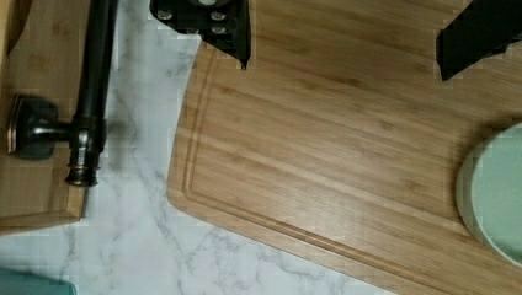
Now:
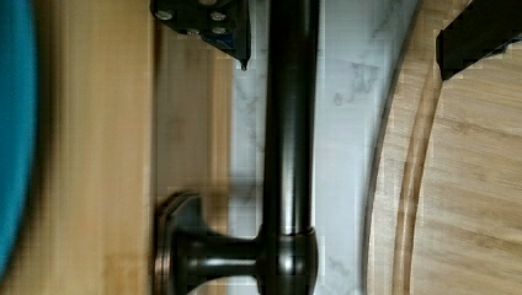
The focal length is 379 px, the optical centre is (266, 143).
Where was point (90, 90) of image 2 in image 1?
out of view
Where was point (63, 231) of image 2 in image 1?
out of view
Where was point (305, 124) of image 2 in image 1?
[104, 64]
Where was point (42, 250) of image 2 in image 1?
out of view
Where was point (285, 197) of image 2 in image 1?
[87, 99]
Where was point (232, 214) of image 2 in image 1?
hidden
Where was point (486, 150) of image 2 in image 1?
[241, 105]
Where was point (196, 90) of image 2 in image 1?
[65, 51]
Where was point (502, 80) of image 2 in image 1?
[252, 65]
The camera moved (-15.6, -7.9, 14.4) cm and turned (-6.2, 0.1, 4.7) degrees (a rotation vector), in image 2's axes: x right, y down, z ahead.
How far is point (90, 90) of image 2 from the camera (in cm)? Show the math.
In image 1: out of view, so can't triangulate
Estimated depth ≈ 12.2 cm
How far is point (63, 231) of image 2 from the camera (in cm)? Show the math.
In image 1: out of view, so can't triangulate
Estimated depth ≈ 12.5 cm
